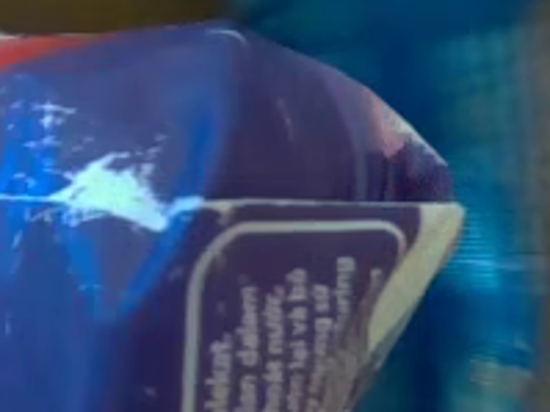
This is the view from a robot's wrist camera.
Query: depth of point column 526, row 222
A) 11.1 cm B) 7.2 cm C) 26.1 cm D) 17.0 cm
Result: D) 17.0 cm
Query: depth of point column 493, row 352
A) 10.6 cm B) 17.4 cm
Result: B) 17.4 cm
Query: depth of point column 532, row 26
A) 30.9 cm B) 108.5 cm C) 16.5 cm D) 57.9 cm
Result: C) 16.5 cm
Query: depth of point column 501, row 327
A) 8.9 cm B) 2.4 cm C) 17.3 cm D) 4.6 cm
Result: C) 17.3 cm
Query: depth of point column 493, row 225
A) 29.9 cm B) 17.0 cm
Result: B) 17.0 cm
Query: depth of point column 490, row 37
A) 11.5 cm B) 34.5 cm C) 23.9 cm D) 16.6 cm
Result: D) 16.6 cm
